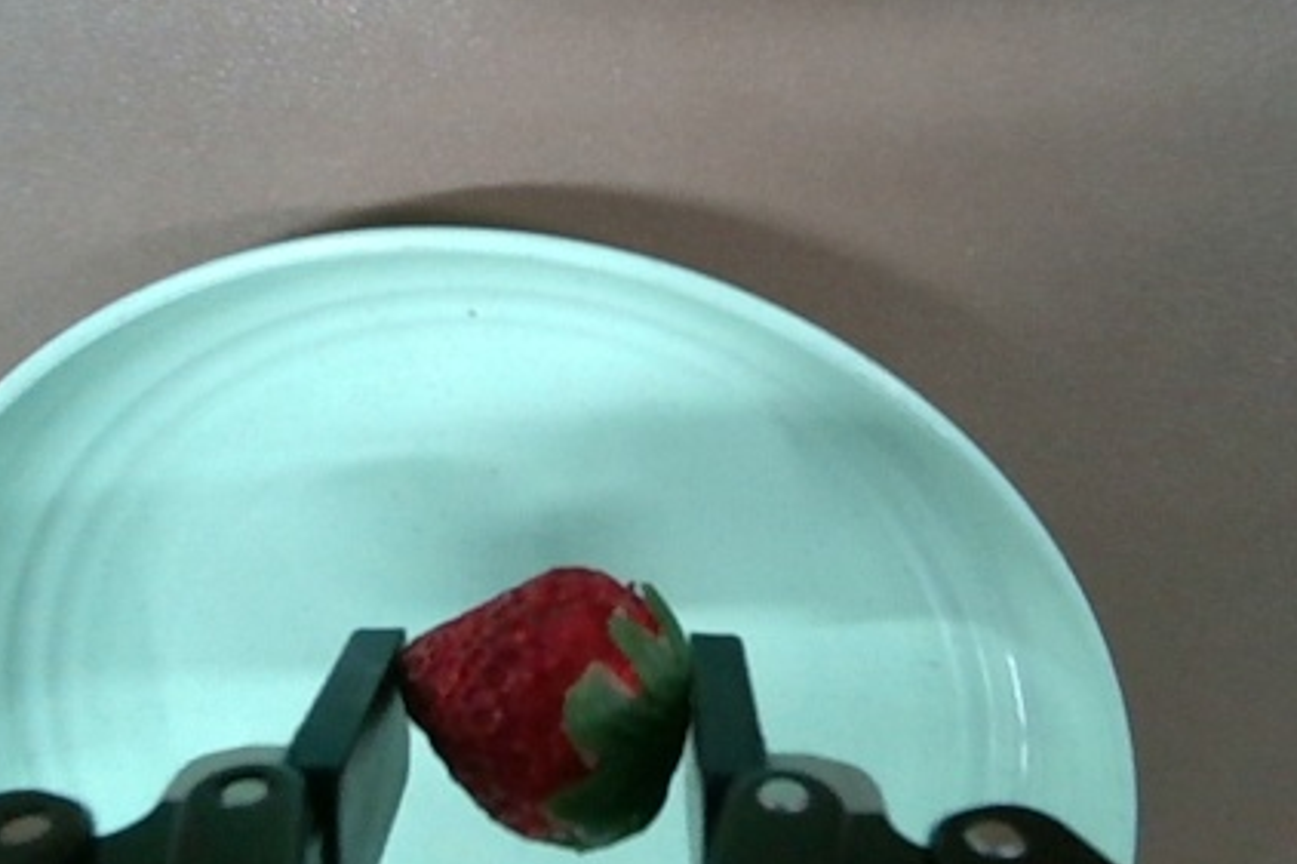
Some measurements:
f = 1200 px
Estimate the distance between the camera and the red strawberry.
13.2 cm
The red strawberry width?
3.1 cm
